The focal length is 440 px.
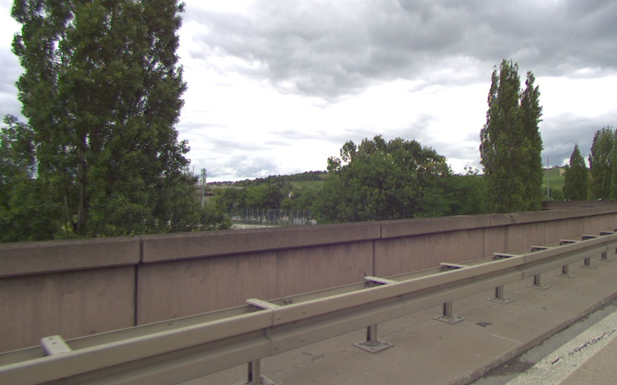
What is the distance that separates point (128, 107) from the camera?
1483 cm

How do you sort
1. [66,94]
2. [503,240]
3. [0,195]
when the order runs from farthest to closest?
[0,195], [66,94], [503,240]

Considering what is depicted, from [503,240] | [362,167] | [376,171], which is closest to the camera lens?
[503,240]

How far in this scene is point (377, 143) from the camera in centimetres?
5161

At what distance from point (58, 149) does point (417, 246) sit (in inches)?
471

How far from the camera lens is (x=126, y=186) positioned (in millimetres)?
13362

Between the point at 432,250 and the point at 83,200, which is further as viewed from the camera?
the point at 83,200

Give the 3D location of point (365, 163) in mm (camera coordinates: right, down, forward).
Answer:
(5703, -2785, 43589)

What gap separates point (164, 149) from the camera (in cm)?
1537

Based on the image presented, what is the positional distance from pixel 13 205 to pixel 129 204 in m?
3.20

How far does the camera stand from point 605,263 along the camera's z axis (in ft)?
28.5

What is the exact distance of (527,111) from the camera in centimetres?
4275

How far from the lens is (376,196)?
40172 mm

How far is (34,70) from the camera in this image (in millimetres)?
14136

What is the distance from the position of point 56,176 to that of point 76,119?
174 centimetres

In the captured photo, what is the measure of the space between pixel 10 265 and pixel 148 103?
632 centimetres

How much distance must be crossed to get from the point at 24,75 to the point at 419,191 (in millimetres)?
36659

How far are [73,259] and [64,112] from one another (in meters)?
4.29

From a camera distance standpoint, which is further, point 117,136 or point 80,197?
point 80,197

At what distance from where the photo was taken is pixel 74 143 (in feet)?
43.9

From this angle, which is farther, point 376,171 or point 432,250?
point 376,171

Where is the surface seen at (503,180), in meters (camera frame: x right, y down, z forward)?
(18.61, -1.10, 41.40)

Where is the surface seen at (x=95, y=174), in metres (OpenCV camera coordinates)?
(-6.35, -0.54, 13.34)
